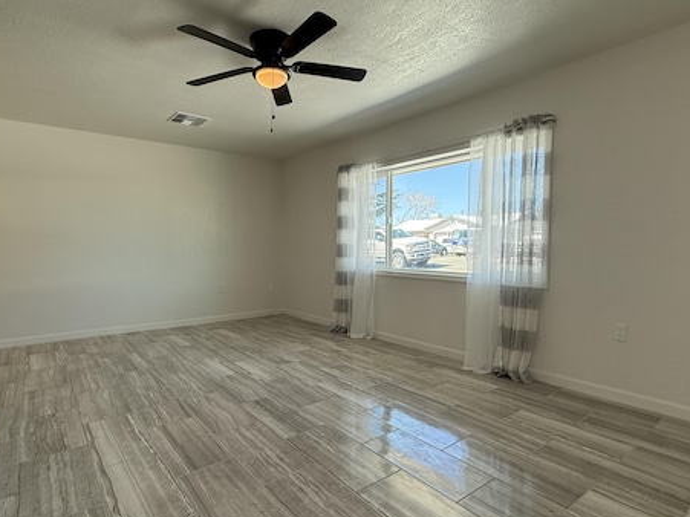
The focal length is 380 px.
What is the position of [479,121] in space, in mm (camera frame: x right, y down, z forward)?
(1220, -1249, 3584)

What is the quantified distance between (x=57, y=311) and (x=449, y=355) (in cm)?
452

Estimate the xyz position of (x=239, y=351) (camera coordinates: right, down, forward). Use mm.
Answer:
(-1161, 1014, 4027)

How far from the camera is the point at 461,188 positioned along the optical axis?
3890 mm

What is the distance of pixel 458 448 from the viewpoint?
6.98 feet

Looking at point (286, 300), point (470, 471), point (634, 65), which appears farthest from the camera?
point (286, 300)

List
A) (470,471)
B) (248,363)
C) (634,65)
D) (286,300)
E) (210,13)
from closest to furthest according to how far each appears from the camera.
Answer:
(470,471) → (210,13) → (634,65) → (248,363) → (286,300)

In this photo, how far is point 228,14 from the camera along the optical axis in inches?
89.5

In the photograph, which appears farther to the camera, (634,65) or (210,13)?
(634,65)

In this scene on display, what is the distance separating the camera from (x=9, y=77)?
2.96 metres

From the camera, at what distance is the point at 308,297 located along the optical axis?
5735 mm

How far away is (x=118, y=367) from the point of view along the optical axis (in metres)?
3.37

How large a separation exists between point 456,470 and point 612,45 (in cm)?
299

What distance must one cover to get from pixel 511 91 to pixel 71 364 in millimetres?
4710

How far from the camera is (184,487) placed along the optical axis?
1719mm

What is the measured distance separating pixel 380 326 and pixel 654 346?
101 inches

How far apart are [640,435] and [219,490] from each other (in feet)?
7.95

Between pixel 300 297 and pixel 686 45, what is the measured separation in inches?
190

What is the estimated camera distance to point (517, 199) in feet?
10.7

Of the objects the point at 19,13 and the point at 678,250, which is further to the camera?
the point at 678,250

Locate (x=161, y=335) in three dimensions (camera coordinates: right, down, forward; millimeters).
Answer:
(-2343, 988, 4649)

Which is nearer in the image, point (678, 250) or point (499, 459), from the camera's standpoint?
point (499, 459)

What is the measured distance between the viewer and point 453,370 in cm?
346
